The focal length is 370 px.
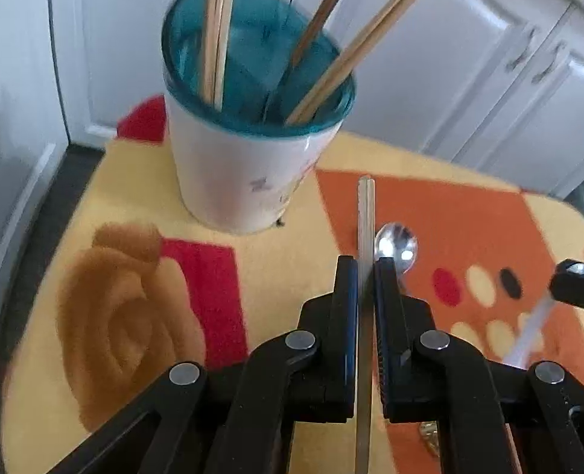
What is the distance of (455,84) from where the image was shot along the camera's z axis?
1.936 ft

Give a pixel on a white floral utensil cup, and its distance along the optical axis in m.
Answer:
(241, 173), 0.203 m

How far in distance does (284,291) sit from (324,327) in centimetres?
17.3

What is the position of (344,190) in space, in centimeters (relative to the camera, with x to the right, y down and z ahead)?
(4.6, -4.1, 32.3)

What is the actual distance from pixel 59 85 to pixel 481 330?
0.848 metres

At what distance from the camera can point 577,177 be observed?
2.587 ft

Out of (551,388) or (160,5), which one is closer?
(551,388)

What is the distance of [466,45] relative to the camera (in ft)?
1.692

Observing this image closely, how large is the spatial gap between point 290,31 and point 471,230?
25.1 centimetres

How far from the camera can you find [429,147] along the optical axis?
2.415 ft

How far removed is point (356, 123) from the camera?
0.694 m

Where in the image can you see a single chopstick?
(365, 221)

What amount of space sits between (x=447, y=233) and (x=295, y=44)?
0.710 ft

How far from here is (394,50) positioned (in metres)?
0.544

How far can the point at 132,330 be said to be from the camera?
0.720 feet

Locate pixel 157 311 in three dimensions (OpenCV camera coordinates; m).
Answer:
(-0.089, 0.050, 0.231)

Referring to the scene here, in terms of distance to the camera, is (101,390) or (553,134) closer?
(101,390)

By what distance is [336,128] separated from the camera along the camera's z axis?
0.201 meters
